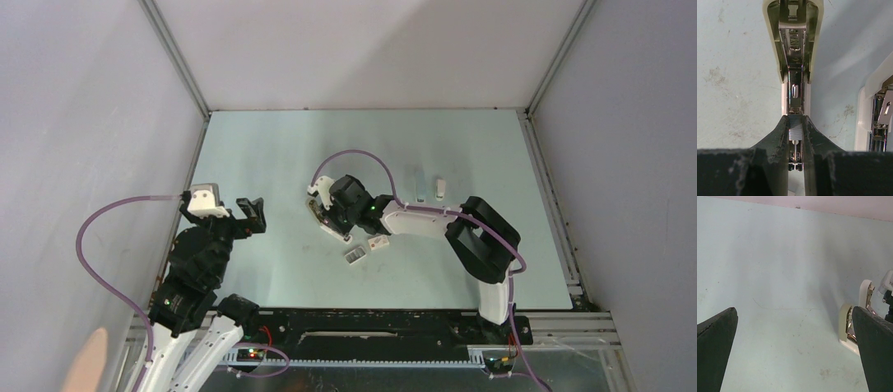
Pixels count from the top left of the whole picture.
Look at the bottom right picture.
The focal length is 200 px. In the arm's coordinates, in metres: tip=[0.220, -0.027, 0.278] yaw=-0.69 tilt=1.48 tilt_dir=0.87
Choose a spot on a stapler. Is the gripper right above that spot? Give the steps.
Stapler: at (846, 325)
Going straight down, the gripper lands at: (776, 376)
Gap right in the image ≈ 0.129 m
Gap up in the image ≈ 0.081 m
Image right, in the arm's axes = (cos(yaw), sin(yaw)) = (cos(-0.69), sin(-0.69)) = (0.771, -0.637)
Image up, in the arm's axes = (-sin(yaw), cos(yaw)) = (0.637, 0.771)
Move = gap right · image right + gap up · image up = 0.129 · (0.771, -0.637) + 0.081 · (0.637, 0.771) = (0.151, -0.020) m
Target = tip + move = (0.220, -0.027) + (0.151, -0.020) = (0.371, -0.047) m
Length of the move = √(0.151² + (-0.020)²) = 0.152 m
Lined up (within 0.02 m)? 0.152 ≥ 0.02, so no
